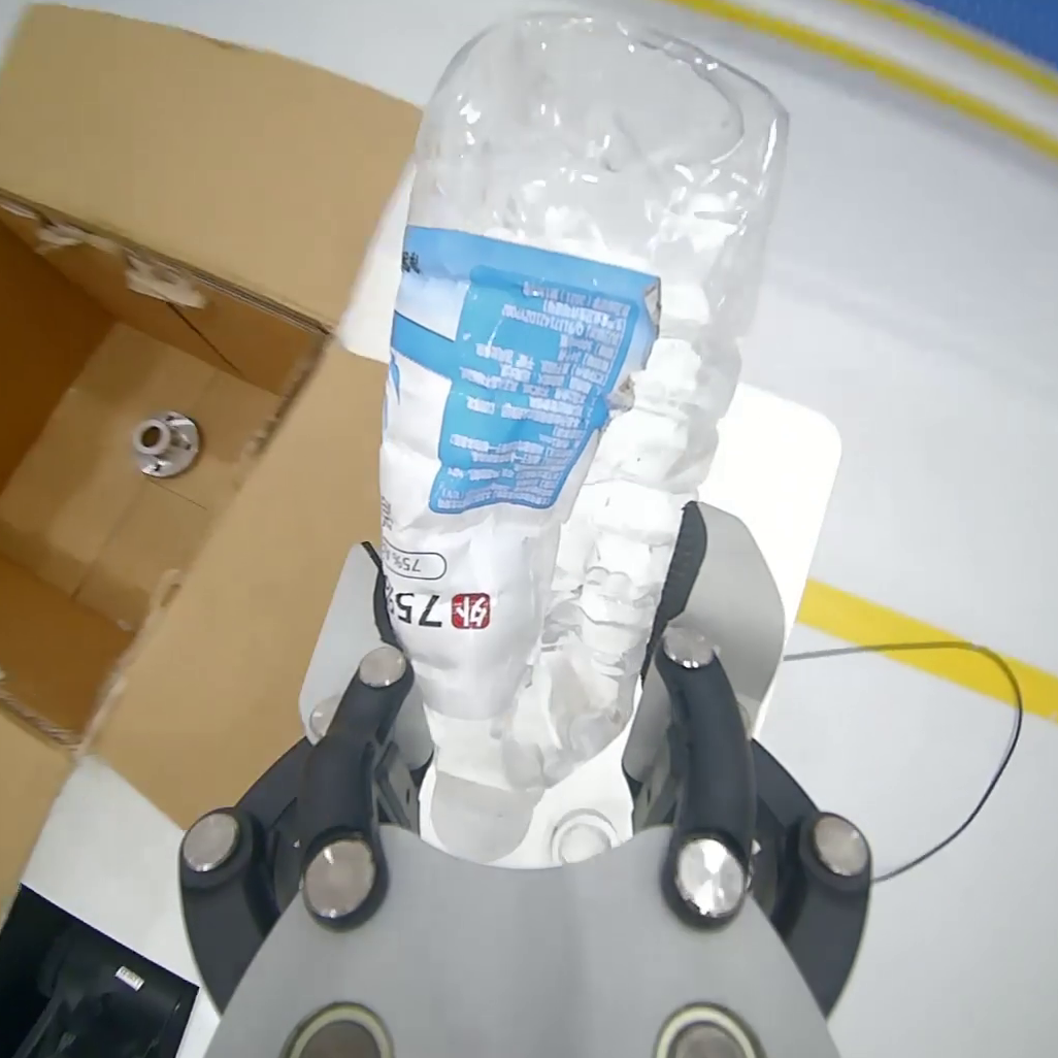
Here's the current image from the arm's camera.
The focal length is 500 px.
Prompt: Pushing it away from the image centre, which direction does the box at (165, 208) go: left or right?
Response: left

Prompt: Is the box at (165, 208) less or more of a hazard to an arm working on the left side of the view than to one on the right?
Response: more

